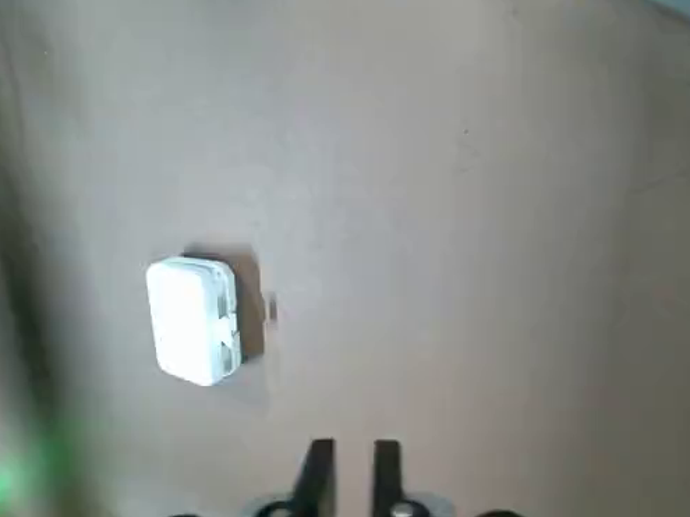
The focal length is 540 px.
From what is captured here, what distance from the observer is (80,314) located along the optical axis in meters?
0.598

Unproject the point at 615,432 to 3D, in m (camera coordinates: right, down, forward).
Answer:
(0.209, 0.134, 0.396)

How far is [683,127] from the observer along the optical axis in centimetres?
32.7

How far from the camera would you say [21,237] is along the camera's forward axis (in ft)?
1.969

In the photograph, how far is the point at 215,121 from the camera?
18.29 inches

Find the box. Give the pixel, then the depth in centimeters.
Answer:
[191, 318], 47.4 centimeters

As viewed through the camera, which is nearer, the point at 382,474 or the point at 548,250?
the point at 382,474

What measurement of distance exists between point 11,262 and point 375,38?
1.565 ft

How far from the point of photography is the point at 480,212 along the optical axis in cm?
39.4

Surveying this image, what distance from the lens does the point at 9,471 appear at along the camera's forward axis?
741 mm

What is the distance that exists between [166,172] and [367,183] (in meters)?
0.193

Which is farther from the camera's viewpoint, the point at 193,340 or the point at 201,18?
the point at 193,340

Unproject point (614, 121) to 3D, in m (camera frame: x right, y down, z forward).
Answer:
(0.176, -0.090, 0.342)

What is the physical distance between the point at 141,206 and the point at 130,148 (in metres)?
0.054

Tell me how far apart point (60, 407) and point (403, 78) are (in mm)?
556

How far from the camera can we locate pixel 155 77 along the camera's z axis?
477 millimetres

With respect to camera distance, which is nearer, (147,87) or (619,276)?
(619,276)

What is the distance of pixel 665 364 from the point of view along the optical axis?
1.206 feet
